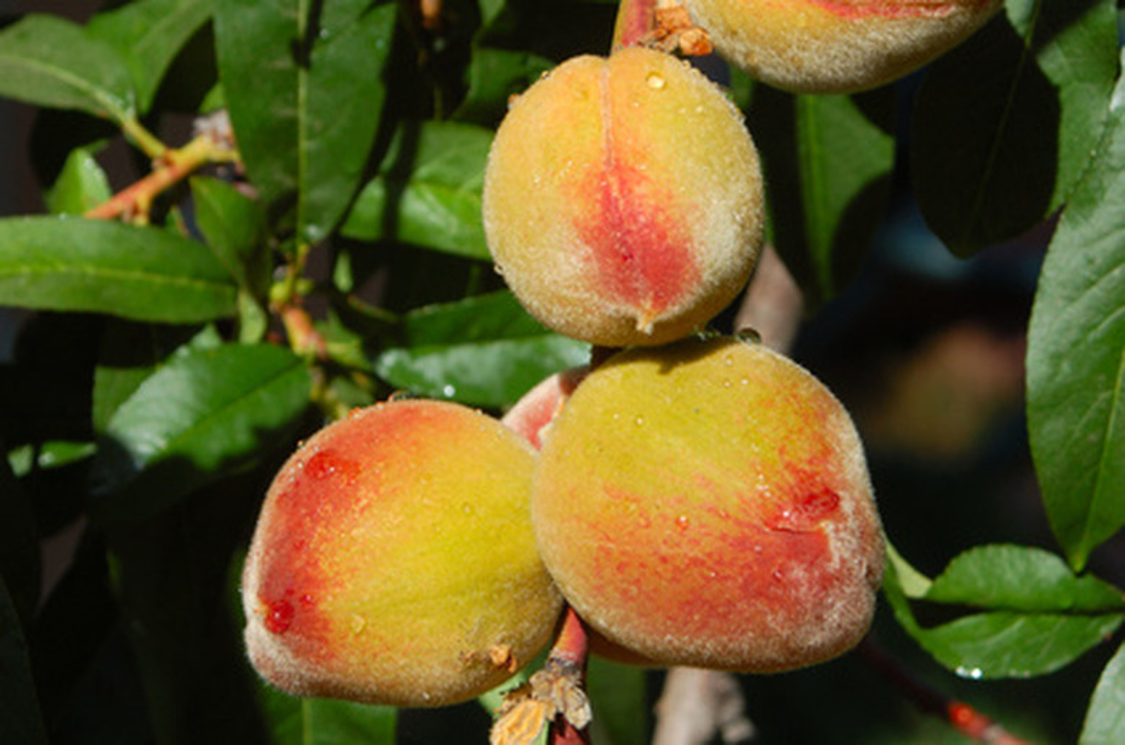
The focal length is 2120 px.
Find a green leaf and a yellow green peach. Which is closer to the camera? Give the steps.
Green leaf: pixel (824, 179), depth ~ 48.8 cm
Yellow green peach: pixel (711, 507), depth ~ 36.5 cm
Comparison: 36.5 < 48.8
Closer to the camera: yellow green peach
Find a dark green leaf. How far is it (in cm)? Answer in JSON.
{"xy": [1004, 636], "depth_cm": 45.8}
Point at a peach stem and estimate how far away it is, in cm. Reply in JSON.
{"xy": [573, 665], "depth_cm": 38.2}
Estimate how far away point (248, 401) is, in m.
0.462
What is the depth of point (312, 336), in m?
0.486
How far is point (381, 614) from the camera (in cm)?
37.3
